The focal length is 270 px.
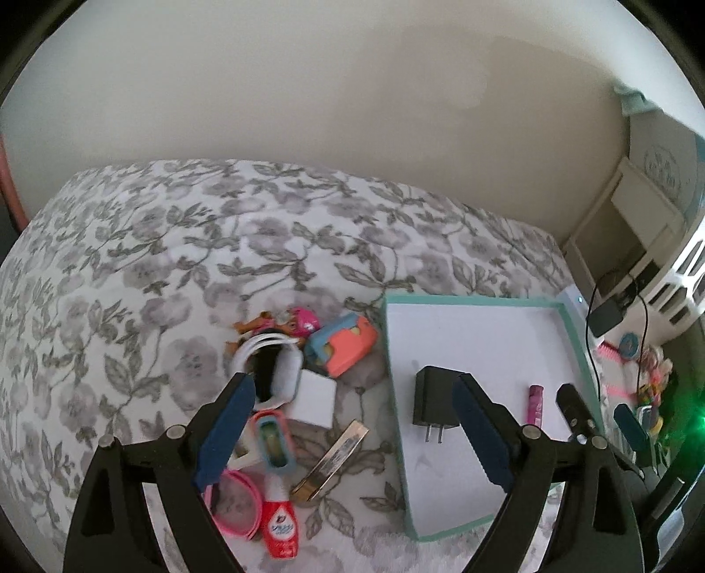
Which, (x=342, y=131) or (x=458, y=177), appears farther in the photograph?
(x=458, y=177)

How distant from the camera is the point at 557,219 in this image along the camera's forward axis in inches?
18.98

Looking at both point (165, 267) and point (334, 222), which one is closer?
point (165, 267)

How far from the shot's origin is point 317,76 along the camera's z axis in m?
0.33

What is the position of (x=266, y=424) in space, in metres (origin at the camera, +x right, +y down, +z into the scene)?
(-0.053, 0.076, 0.152)

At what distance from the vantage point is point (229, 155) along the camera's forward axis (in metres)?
0.45

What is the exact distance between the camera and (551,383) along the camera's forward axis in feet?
0.88

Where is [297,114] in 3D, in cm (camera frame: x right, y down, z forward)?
(-9.5, -33.3, 38.9)

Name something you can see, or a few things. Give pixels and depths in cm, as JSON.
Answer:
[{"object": "flower-patterned bed cover", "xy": [185, 247], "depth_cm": 29.4}, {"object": "teal-rimmed tray", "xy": [480, 301], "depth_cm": 29.2}]

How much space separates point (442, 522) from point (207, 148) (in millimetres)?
686

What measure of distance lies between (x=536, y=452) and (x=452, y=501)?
191 millimetres

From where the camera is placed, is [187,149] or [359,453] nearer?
[359,453]

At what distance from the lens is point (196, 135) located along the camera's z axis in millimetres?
406

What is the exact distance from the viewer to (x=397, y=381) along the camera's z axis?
247 mm

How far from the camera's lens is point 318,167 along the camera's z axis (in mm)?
442

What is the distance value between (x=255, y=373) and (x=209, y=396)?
0.206 ft

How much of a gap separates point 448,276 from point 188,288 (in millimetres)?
319

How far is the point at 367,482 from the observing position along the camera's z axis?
19.3 centimetres
